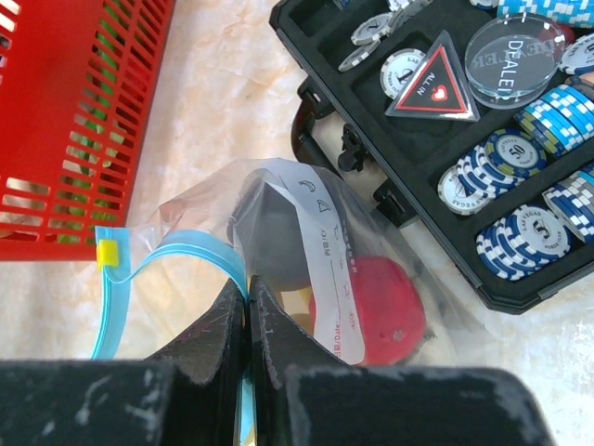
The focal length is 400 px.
Which object has the greater depth, the surface at (43,167) or the surface at (571,304)?
The surface at (43,167).
What's the distance from my viewpoint to the surface at (119,249)?
~18.5 cm.
i need the depth for the surface at (48,204)
~36.0 cm.
Which lies at a shorter distance from the camera: the surface at (65,44) or the surface at (232,19)?
The surface at (65,44).
how far is the surface at (43,167) from the surface at (232,19) in real life
~27.4 cm.
Check whether the distance from the camera to the surface at (350,30) exceeds 61 cm. Return a boolean.
False
